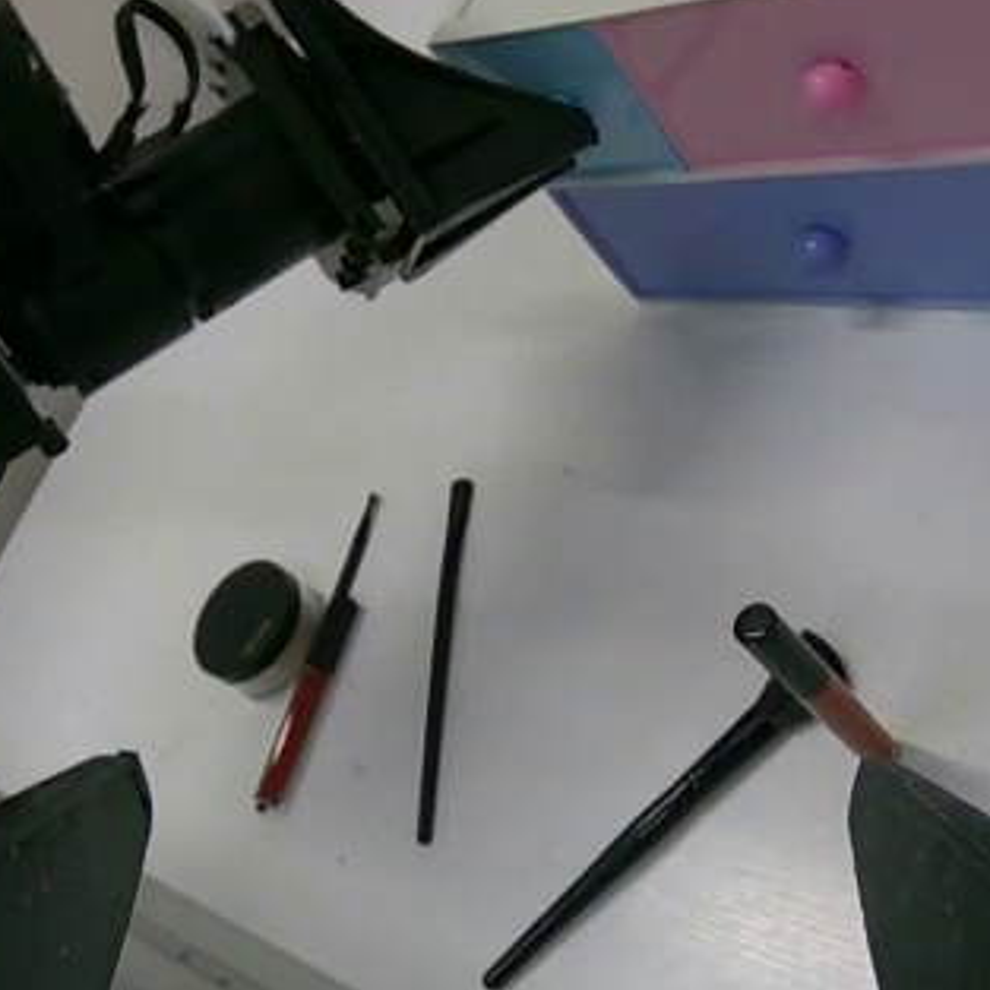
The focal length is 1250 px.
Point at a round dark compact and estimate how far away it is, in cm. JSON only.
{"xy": [254, 624], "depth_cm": 58.7}
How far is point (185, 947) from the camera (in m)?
0.569
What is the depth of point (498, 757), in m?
0.507
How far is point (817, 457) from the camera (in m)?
0.483
